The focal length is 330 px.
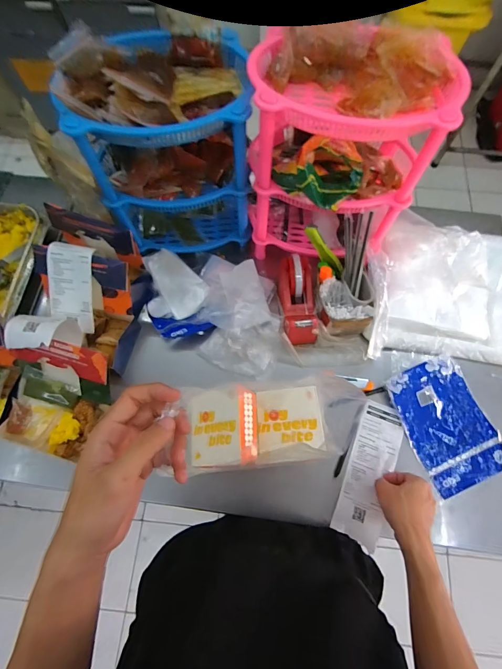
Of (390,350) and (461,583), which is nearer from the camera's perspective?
(390,350)

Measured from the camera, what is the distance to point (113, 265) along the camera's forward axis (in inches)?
22.41

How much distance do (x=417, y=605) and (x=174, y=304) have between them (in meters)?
0.600

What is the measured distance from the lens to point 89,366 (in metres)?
0.530

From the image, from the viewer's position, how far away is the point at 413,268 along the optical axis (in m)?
0.646

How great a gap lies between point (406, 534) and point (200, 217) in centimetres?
69.6

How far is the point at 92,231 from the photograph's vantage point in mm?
580

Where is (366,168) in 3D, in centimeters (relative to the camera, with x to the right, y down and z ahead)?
(20.2, -28.9, 57.3)

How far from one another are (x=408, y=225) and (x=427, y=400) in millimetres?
340

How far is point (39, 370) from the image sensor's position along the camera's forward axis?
563mm

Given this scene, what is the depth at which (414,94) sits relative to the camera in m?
0.444

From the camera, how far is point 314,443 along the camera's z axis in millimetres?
492

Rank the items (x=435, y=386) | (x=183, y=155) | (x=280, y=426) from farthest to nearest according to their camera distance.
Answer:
(x=435, y=386)
(x=183, y=155)
(x=280, y=426)

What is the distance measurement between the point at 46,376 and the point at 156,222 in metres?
0.395

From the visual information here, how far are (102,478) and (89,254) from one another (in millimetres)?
438

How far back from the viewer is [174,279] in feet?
2.242

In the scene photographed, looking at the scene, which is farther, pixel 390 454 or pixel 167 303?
pixel 167 303

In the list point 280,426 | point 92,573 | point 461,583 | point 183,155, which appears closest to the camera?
point 92,573

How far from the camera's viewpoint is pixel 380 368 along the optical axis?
0.631m

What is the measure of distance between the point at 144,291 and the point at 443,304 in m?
0.600

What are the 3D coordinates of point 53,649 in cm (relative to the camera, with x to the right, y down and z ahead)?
(-15.8, 25.3, 26.4)

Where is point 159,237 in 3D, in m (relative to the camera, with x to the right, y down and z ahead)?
(-0.207, -0.219, 0.743)

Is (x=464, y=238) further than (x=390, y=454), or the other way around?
(x=464, y=238)
